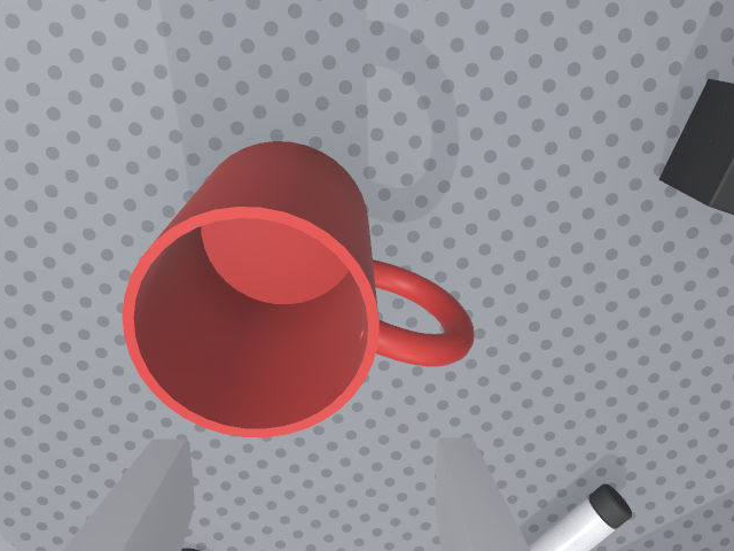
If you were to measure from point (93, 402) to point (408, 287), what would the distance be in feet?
0.493

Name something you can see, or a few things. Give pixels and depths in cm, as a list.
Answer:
- mug (274, 299): 27.4 cm

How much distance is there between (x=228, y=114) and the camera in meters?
0.251

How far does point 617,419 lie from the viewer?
304 millimetres

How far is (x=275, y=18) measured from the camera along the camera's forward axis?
0.240 metres

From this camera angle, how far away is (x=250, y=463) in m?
0.307

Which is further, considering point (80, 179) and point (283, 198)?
point (80, 179)

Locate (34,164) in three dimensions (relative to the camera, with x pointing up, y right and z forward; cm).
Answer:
(4.2, -12.5, 25.6)

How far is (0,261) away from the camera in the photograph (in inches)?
10.61

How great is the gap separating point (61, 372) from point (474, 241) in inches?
7.17

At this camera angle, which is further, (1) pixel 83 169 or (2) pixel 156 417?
(2) pixel 156 417

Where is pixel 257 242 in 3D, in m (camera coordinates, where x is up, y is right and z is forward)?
(0.013, -0.043, 0.265)

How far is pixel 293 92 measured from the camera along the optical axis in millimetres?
249

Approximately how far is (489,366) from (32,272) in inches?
7.57

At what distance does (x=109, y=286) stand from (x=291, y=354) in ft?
0.299

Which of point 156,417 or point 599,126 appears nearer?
point 599,126

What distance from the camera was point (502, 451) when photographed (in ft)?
1.014

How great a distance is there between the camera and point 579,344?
0.290m
